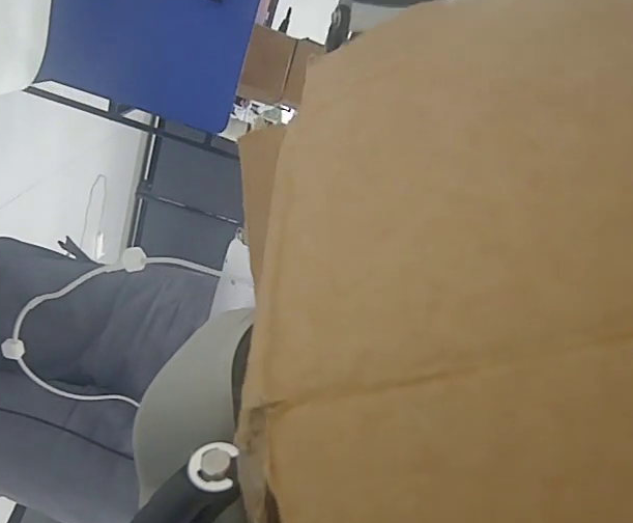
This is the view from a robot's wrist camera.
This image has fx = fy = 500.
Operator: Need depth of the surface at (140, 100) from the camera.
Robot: The camera is separated from the surface at (140, 100) by 23.1 inches.
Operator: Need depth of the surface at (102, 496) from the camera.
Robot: The camera is separated from the surface at (102, 496) by 25.2 inches.
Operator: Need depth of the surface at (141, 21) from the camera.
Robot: The camera is separated from the surface at (141, 21) by 21.9 inches.
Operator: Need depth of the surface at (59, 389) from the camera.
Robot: The camera is separated from the surface at (59, 389) by 27.3 inches.
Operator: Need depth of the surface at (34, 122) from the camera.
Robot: The camera is separated from the surface at (34, 122) by 84.2 inches.
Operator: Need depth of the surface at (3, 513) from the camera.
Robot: The camera is separated from the surface at (3, 513) by 53.3 inches.
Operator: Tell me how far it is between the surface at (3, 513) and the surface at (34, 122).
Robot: Measured in 3D, the distance from the surface at (3, 513) to the surface at (34, 122) is 62.3 inches.
